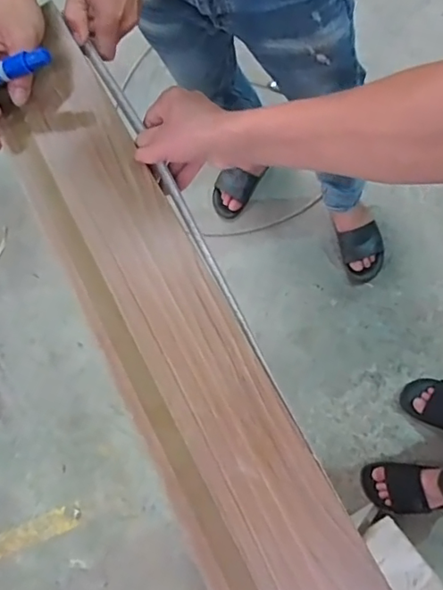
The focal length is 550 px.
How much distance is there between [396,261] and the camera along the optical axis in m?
1.419

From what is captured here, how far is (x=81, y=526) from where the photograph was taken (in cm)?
137.5

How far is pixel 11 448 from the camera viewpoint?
4.706ft

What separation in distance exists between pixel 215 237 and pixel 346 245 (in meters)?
0.338

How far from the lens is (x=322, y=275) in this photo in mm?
1433

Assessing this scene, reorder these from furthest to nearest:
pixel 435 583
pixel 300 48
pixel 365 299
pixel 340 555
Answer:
pixel 365 299, pixel 300 48, pixel 435 583, pixel 340 555

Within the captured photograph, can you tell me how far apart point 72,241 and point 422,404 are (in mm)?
1025

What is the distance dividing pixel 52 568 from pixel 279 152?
1.279m

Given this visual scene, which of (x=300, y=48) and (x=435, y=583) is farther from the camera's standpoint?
(x=300, y=48)

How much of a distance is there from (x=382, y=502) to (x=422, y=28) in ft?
4.322

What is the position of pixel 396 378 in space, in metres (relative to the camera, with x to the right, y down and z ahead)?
(0.416, 0.199, 1.339)

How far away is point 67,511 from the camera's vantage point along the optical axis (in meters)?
1.389

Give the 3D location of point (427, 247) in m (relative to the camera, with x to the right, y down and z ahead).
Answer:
(0.525, -0.123, 1.416)

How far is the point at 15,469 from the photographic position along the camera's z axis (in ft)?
4.671

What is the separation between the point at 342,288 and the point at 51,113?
1.006m

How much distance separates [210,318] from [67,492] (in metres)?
1.105

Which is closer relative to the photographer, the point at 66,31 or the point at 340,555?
the point at 340,555

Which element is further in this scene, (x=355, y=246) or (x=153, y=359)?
(x=355, y=246)

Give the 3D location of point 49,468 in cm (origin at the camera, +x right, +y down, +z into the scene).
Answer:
(-44.4, 44.5, 141.5)

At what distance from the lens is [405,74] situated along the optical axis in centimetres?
37.9

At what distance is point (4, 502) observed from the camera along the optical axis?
141.0 centimetres

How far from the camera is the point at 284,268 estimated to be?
144.0cm

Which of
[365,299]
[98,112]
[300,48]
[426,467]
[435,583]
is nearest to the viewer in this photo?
[98,112]
